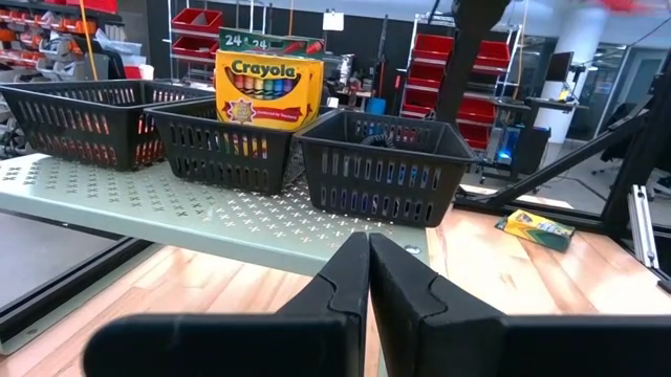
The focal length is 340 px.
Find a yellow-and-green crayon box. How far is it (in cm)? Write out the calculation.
Location: (268, 85)
Edges: (216, 86), (319, 97)
Size in the image = √((319 − 216)² + (97 − 86)²) = 104 px
Physical size ≈ 8.6 cm
Depth = focal length × physical size ÷ size in the image = 340 × 8.6 ÷ 104 = 28.1 cm
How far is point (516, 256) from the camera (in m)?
0.53
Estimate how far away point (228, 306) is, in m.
0.35
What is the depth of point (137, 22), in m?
3.95
